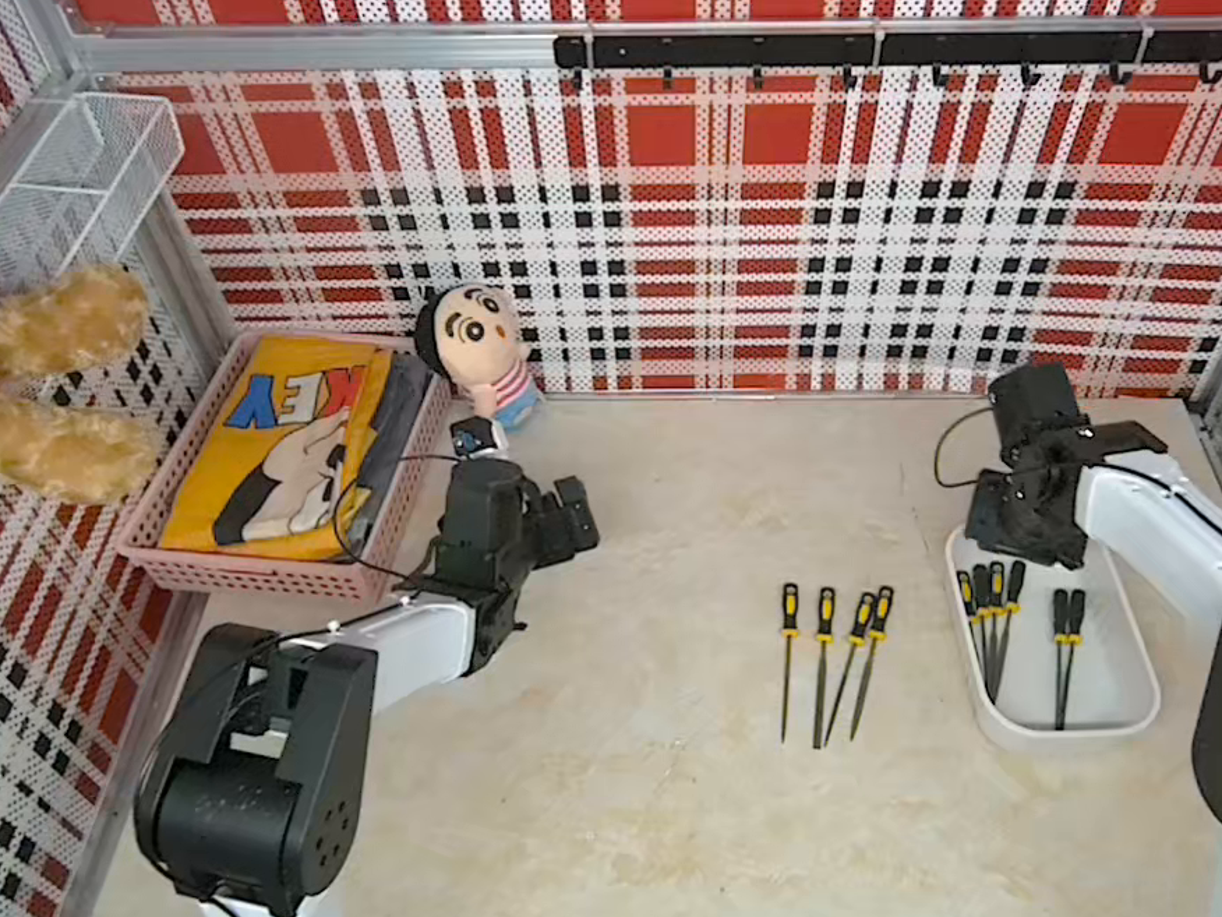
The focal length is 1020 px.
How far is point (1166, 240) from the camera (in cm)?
111.2
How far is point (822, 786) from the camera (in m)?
0.929
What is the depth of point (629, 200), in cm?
108.4
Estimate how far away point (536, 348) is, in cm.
124.1
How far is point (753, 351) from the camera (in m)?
1.257
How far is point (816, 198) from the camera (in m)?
1.084
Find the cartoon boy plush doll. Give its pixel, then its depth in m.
(469, 330), 1.106 m
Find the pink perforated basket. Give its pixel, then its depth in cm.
(288, 575), 102.1 cm
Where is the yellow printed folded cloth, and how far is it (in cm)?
(282, 464), 108.7 cm
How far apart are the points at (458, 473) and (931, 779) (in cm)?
50.9
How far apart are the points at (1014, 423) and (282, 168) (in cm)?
76.1
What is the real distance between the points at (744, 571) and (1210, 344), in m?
0.629
